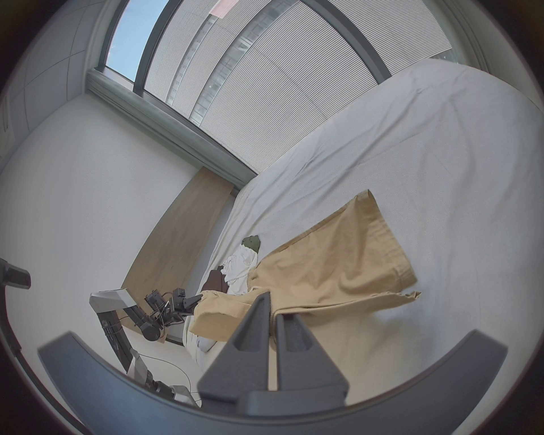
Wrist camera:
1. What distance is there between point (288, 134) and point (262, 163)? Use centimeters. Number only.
38.7
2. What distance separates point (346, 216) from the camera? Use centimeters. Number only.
31.0
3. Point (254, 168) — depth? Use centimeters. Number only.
144.9
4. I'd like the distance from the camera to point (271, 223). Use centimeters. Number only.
65.3
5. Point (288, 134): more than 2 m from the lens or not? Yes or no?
no
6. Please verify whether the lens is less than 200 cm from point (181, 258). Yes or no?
yes
